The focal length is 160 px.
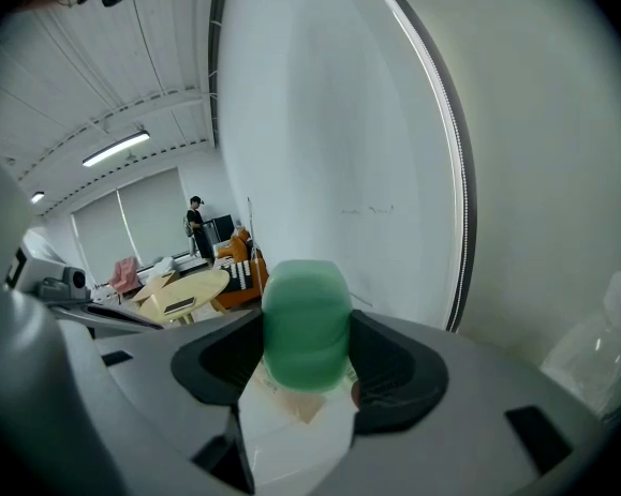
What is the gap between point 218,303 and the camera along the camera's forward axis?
101.0cm

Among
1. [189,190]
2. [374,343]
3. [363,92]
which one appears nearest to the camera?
[374,343]

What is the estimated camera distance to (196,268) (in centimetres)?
334.9

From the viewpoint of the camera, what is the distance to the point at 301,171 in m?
0.366

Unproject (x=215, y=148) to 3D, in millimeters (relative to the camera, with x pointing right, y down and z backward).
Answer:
(-2195, -2265, -2989)

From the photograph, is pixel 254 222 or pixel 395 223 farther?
pixel 254 222

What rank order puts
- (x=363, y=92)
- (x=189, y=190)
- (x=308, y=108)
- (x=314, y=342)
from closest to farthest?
1. (x=314, y=342)
2. (x=363, y=92)
3. (x=308, y=108)
4. (x=189, y=190)

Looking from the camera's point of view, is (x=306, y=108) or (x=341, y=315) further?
(x=306, y=108)

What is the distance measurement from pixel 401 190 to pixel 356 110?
4.98 inches

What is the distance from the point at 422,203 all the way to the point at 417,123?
0.286 ft

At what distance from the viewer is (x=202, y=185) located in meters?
3.096

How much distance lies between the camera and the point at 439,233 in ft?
0.512

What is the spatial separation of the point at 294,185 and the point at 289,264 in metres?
0.378

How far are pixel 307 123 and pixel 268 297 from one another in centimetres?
33.3

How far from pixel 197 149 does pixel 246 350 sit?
14.437 feet

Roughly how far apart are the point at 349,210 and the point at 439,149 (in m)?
0.172

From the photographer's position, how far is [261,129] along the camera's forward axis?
0.497 meters

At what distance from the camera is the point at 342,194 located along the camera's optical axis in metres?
0.277

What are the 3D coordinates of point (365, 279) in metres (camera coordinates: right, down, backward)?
(0.107, 0.062, -0.309)

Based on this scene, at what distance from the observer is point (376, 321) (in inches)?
3.00

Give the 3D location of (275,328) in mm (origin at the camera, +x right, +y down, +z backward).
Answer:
(-21, 48, -90)

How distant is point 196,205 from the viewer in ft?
9.880

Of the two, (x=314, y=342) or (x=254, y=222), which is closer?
(x=314, y=342)
